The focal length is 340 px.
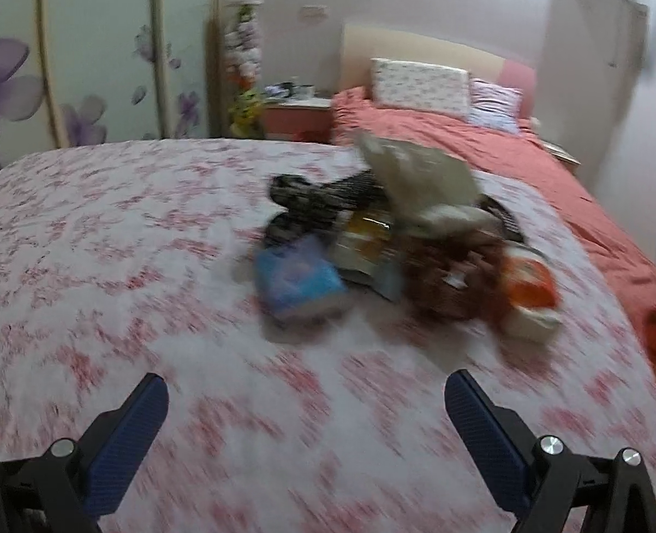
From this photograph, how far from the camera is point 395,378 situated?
21.7cm

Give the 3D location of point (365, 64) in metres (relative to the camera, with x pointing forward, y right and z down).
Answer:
(1.983, 0.271, -1.380)

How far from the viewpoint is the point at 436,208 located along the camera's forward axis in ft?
0.848

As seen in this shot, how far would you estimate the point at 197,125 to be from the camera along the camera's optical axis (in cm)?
194.3

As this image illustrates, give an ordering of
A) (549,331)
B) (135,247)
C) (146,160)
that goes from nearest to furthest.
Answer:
(549,331), (135,247), (146,160)

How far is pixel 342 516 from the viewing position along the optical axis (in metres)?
0.142

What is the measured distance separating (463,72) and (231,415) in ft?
8.120

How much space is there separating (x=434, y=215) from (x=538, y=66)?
2798mm

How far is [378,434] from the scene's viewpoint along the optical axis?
183 mm

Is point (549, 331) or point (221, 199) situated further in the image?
point (221, 199)

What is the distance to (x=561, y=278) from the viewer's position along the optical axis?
33.0 centimetres

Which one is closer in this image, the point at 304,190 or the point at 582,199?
the point at 304,190

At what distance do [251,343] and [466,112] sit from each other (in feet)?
7.524

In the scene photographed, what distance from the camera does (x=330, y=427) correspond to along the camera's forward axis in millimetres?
184

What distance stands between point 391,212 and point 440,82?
6.915 feet

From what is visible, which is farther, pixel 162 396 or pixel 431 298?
pixel 431 298

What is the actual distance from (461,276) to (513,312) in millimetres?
60

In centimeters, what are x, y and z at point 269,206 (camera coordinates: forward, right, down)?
(37.4, -6.5, -6.8)

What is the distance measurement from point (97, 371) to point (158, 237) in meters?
0.164

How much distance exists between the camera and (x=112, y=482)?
0.196ft

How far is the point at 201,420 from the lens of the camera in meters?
0.176

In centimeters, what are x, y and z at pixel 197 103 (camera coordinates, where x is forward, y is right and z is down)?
(188.4, -83.1, -107.5)

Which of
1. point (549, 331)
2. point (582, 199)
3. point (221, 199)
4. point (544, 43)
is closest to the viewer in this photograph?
point (549, 331)
